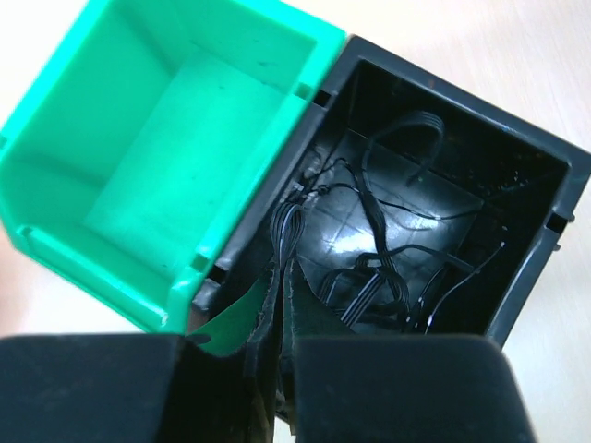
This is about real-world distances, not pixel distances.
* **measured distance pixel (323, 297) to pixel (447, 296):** 7.1cm
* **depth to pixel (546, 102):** 23.7cm
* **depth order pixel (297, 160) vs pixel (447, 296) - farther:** pixel (447, 296)
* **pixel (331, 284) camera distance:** 22.3cm
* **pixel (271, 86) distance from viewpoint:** 24.4cm
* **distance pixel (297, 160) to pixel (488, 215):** 12.1cm
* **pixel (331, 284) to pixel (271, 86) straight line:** 13.7cm
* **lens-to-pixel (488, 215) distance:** 20.8cm
